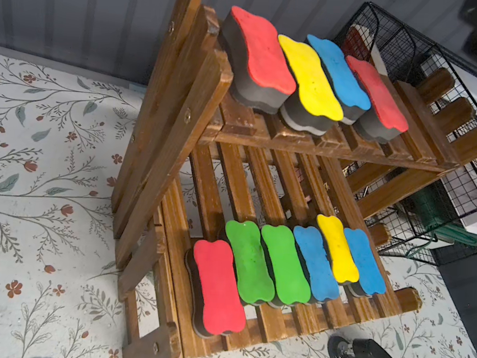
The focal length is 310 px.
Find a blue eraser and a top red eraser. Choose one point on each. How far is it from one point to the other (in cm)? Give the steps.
Blue eraser: pixel (308, 237), depth ≈ 30.5 cm
Top red eraser: pixel (390, 116), depth ≈ 22.8 cm
Offset in the image plane ≈ 9.9 cm
Depth offset = 30.5 - 22.8 = 7.7 cm
Distance = √(offset in the image plane² + depth offset²) = √(9.9² + 7.7²) = 12.5 cm
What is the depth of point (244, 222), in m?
0.300
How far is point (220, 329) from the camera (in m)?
0.226
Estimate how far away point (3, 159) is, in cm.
39.2
